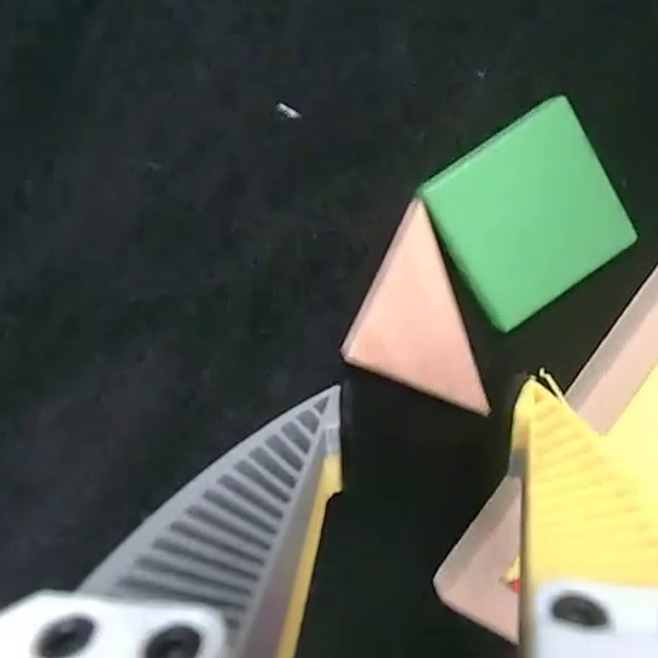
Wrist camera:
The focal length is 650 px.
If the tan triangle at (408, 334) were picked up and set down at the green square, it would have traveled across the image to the right.
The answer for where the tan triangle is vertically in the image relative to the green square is down.
